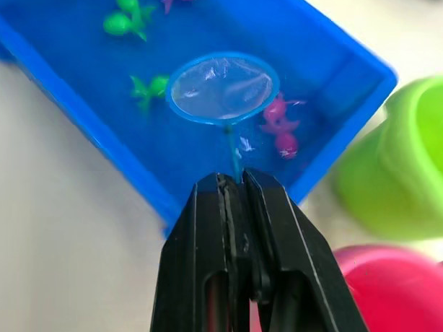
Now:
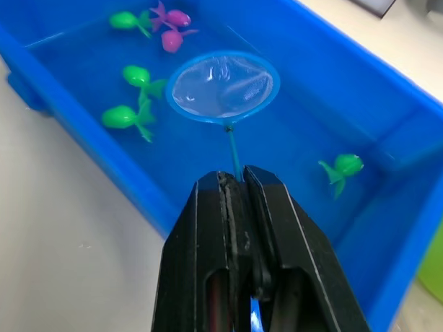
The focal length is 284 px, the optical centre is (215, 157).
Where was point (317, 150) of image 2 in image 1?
hidden
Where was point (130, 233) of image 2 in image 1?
[91, 182]
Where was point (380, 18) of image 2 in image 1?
out of view
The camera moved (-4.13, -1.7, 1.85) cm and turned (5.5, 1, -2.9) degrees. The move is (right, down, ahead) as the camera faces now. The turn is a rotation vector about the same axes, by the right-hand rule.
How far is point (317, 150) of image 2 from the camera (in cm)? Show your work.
Same point in image 1: hidden, so can't triangulate
Estimated depth ≈ 23.8 cm
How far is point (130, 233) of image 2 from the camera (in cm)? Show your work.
Same point in image 1: (91, 182)
Lens distortion: small
With the camera's turn undone = (91, 182) rotated by (-5.5, -1, 2.9) degrees = (82, 203)
Shift in x = 82 - 130 = -48 px
Pixels from centre = 82 - 215 = -133 px
Depth = (focal length * move right - pixels from centre * move ahead) / shift = (284 * (-4.13) - (-133) * 1.85) / (-48) = (-1172.92 - (-246.05)) / (-48) = -926.87 / (-48) = 19.3 cm
